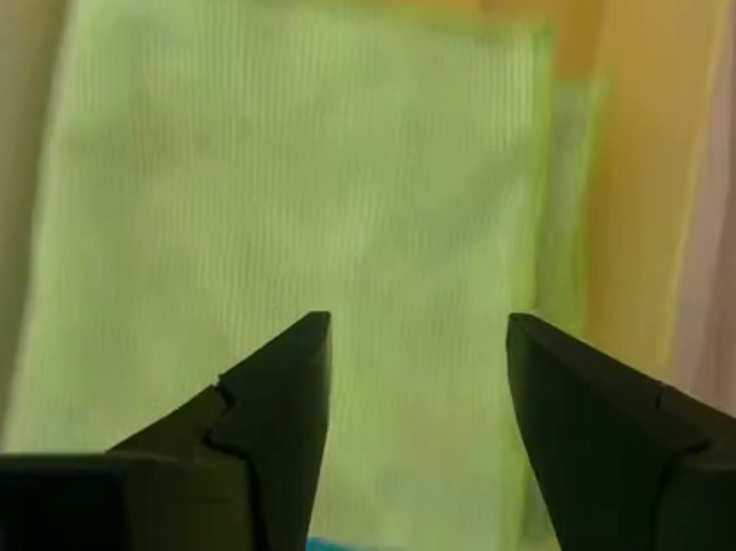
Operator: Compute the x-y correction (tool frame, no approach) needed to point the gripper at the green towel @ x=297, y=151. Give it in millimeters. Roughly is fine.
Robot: Left by 28 mm, up by 25 mm
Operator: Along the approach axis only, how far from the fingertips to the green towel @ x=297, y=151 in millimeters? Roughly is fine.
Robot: 50 mm
